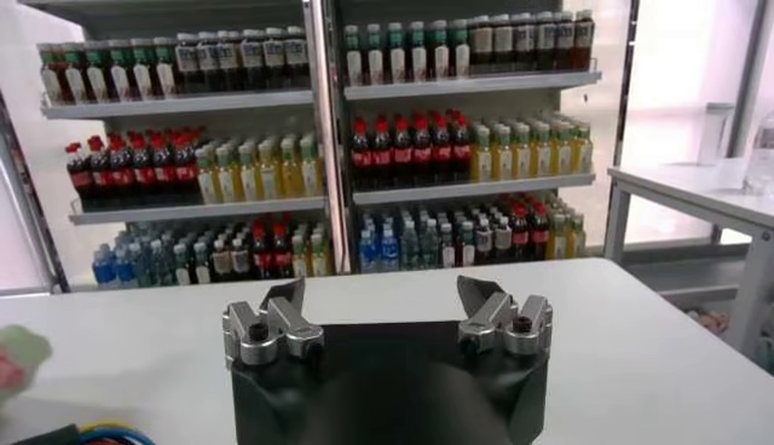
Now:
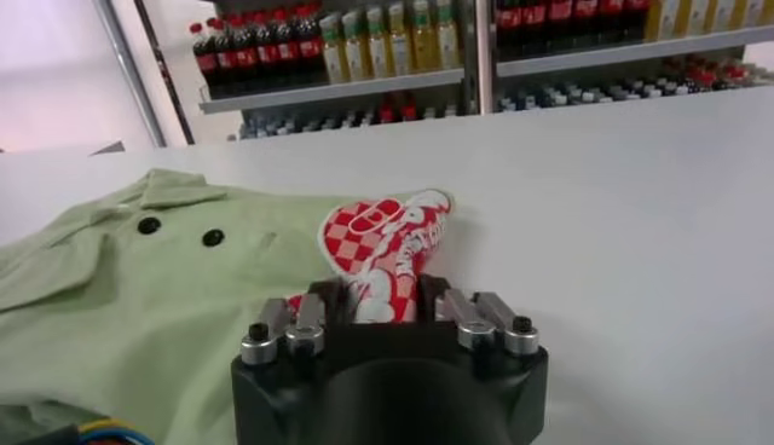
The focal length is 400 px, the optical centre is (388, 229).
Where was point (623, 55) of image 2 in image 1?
[453, 192]
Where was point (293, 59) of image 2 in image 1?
[169, 181]
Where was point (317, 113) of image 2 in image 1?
[196, 223]
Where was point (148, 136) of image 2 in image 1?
[21, 232]
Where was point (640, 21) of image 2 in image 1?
[465, 167]
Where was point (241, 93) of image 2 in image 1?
[115, 208]
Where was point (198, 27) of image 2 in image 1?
[76, 146]
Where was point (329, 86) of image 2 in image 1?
[203, 206]
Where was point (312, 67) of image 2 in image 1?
[188, 187]
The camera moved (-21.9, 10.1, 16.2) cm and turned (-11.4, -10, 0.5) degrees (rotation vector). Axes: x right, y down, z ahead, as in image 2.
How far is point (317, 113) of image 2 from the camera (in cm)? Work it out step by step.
Match in image 1: (196, 223)
Lens distortion: small
With the camera's turn undone = (196, 223) rotated by (11.4, 10, -0.5) degrees = (273, 146)
Parallax in x = 273 − 317 = -44 px
Pixels from centre = 273 − 388 = -115 px
Depth = (focal length × move right − pixels from centre × move ahead) ÷ parallax = (400 × (-21.9) − (-115) × 16.2) ÷ (-44) = (-8760 − (-1863)) ÷ (-44) = -6897 ÷ (-44) = 156.8 cm
